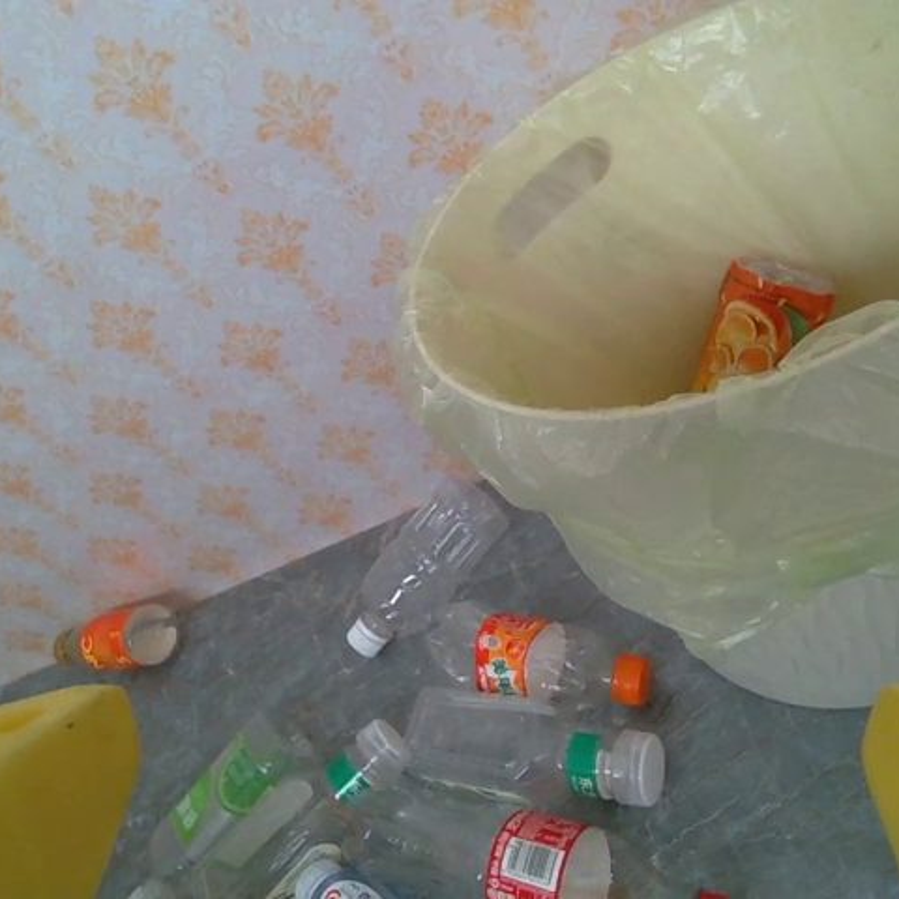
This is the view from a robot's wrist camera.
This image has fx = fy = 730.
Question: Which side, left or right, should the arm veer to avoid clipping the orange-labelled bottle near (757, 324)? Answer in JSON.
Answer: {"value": "left"}

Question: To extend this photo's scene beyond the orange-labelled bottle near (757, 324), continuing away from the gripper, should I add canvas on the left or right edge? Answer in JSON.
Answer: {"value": "right"}

